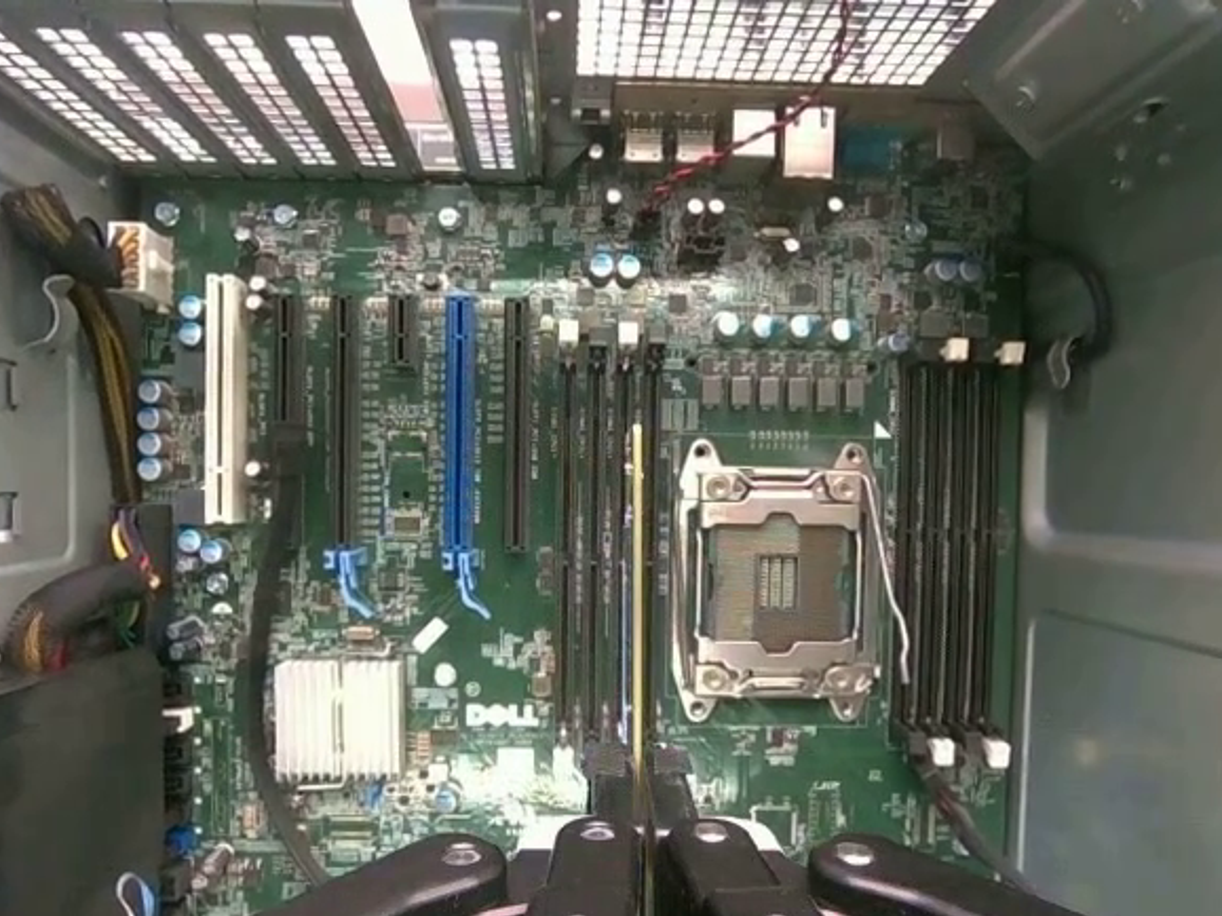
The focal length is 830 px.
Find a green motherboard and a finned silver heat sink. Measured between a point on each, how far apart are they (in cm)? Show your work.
Green motherboard: pixel (535, 697), depth ≈ 30.6 cm
Finned silver heat sink: pixel (338, 716), depth ≈ 29.7 cm
Gap across the image ≈ 7.0 cm
Depth gap = 30.6 − 29.7 = 0.9 cm
Total distance = √(gap across the image² + depth gap²) = √(7.0² + 0.9²) = 7.1 cm
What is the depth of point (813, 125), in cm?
27.4
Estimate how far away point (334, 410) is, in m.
0.30
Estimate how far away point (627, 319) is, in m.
0.30
